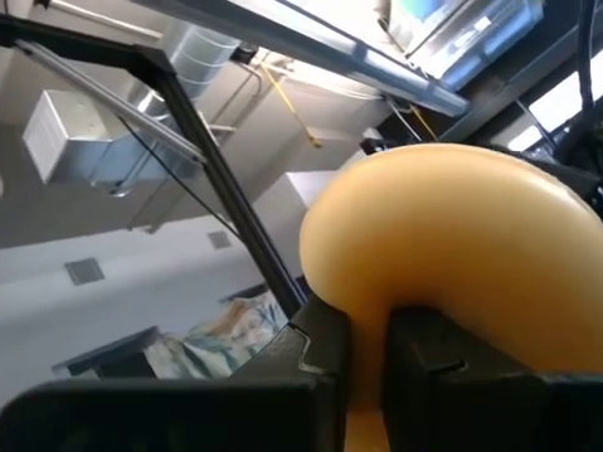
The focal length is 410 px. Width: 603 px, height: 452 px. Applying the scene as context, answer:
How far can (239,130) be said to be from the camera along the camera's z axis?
3939mm

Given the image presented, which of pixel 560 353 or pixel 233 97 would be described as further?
pixel 233 97

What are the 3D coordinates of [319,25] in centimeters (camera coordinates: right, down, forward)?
(9.4, -103.6, 211.0)

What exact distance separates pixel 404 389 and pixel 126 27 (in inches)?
107.22

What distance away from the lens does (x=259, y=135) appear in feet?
13.667

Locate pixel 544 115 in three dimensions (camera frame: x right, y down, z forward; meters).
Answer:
(2.853, -1.301, 4.605)

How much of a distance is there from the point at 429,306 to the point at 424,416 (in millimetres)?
23

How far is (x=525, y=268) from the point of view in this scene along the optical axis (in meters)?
0.074

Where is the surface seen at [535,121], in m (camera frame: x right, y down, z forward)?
(2.769, -1.236, 4.648)

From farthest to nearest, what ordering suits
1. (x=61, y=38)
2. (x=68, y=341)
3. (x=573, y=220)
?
(x=68, y=341) → (x=61, y=38) → (x=573, y=220)

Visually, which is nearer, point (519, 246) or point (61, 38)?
point (519, 246)

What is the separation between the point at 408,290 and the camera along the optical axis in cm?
8.0

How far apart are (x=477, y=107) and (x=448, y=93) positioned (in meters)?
0.949

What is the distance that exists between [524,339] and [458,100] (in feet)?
15.918

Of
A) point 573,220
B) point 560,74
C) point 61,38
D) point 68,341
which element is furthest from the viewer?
point 560,74

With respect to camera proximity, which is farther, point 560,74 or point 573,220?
point 560,74

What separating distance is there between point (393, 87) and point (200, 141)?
2.642 meters

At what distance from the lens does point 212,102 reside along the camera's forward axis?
135.44 inches

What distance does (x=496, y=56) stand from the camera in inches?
171.97

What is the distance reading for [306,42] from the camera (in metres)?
2.058

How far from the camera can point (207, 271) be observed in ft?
14.959

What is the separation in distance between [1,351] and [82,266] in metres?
0.907

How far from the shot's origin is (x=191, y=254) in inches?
179.70
